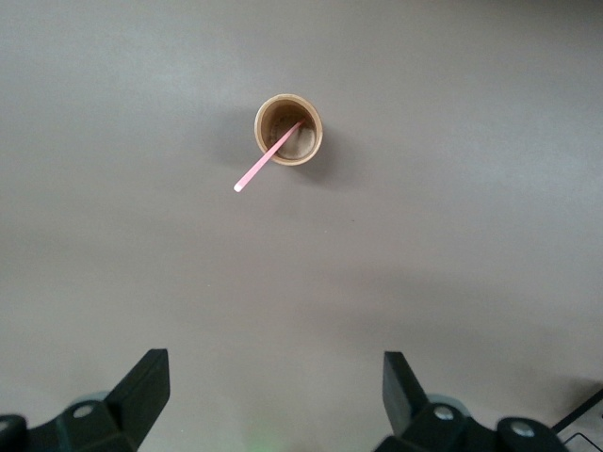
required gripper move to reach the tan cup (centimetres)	left by 2, up by 17, forward by 40
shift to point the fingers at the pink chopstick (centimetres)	left by 2, up by 13
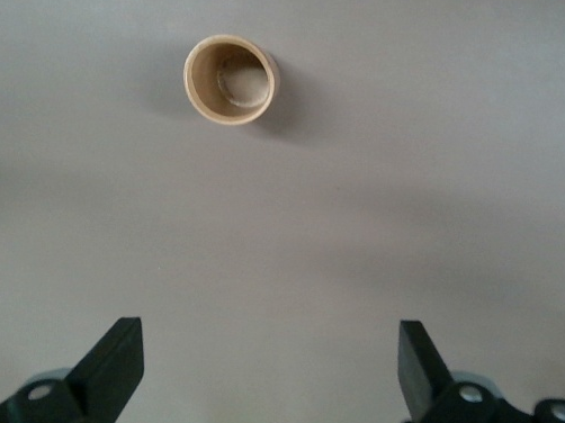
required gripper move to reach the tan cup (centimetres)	left by 7, up by 13, forward by 36
